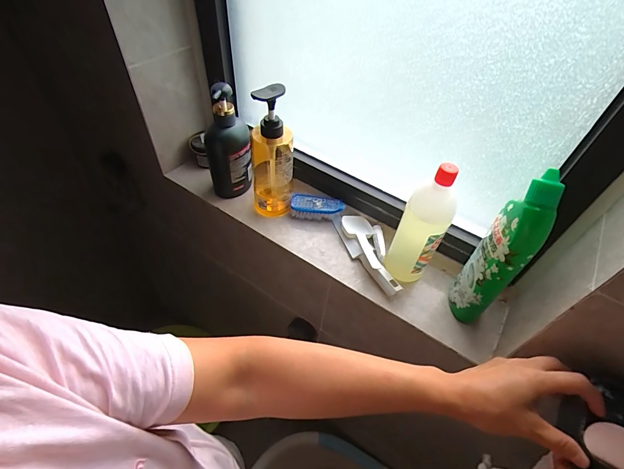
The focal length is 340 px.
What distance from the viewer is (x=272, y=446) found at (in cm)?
99.0

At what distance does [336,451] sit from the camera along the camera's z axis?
1000 mm

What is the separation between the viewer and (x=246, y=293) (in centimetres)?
78.0

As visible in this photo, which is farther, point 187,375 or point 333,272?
point 333,272

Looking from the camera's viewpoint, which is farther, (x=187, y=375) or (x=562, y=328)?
(x=562, y=328)

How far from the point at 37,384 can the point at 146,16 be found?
0.517 meters

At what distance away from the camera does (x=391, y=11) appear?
396mm

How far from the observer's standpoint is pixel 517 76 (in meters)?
0.372

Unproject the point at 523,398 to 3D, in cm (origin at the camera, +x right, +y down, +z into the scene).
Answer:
(19.1, 14.8, 30.7)

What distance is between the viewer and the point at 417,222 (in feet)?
1.503

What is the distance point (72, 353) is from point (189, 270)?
669 millimetres

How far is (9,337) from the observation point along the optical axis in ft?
0.654

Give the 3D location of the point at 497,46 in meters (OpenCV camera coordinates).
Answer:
(0.201, -0.202, 0.366)

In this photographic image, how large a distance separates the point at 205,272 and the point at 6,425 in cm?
66.3

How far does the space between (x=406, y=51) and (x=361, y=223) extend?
0.272 metres

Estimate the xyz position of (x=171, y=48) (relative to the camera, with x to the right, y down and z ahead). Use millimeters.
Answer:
(-230, -304, 556)

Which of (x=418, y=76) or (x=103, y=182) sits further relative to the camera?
(x=103, y=182)

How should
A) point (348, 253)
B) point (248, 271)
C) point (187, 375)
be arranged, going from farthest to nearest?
point (248, 271) > point (348, 253) > point (187, 375)

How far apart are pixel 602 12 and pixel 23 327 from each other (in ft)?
1.712

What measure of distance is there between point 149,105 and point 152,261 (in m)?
0.434

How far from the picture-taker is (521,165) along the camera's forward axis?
0.426 meters

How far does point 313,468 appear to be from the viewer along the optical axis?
1031 mm

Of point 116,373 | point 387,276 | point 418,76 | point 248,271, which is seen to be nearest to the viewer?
point 116,373
